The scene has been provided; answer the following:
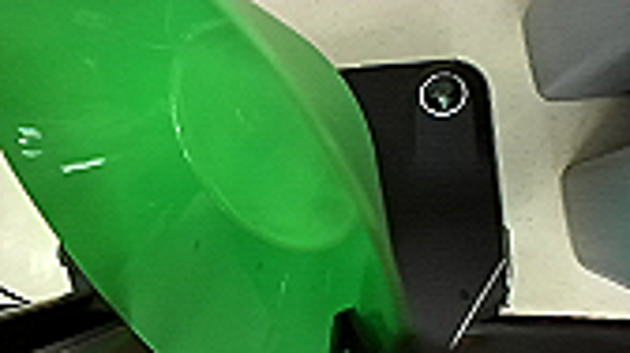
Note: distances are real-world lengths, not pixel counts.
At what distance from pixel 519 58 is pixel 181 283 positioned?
73.4cm

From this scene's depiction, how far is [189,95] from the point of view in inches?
7.03

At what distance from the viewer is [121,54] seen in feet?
0.532

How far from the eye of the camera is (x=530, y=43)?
65.4 cm

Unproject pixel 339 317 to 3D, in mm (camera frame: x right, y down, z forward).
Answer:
(8, 47, 113)

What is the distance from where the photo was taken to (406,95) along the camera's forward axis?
0.431 m

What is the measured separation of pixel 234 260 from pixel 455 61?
37.3cm

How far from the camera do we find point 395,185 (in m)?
0.416

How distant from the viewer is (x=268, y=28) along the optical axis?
3.87 inches

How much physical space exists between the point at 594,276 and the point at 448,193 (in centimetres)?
43.8

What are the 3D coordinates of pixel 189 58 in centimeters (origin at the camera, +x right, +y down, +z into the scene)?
(-6.1, -5.8, 16.6)

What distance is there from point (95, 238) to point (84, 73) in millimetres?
85

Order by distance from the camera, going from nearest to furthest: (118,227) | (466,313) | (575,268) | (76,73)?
(76,73) < (118,227) < (466,313) < (575,268)

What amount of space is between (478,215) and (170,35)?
0.359m

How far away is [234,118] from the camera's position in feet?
0.571

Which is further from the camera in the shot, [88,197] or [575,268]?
[575,268]

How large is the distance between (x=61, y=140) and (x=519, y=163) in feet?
2.324

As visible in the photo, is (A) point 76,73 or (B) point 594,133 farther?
(B) point 594,133

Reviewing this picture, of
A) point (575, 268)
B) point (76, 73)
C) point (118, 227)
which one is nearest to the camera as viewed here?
point (76, 73)

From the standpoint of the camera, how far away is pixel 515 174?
25.64 inches

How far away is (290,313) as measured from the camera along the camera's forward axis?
17.5 cm

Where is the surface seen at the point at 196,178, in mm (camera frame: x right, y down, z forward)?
(-69, 1, 200)

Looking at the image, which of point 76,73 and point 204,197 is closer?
point 76,73
